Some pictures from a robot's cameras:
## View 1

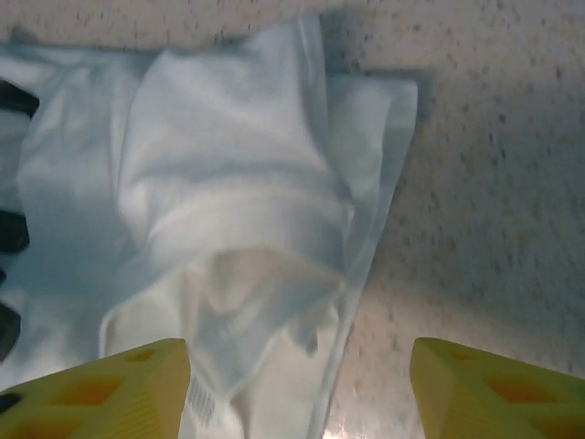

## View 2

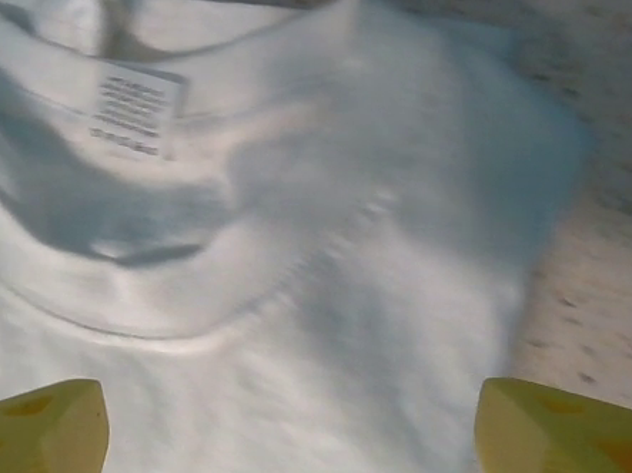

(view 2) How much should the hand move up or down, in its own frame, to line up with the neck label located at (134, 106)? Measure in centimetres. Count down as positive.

-2.1

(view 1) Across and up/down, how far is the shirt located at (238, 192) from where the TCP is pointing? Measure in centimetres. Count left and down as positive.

+2.2, -2.4

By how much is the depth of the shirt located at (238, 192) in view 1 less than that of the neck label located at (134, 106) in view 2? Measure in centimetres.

4.1

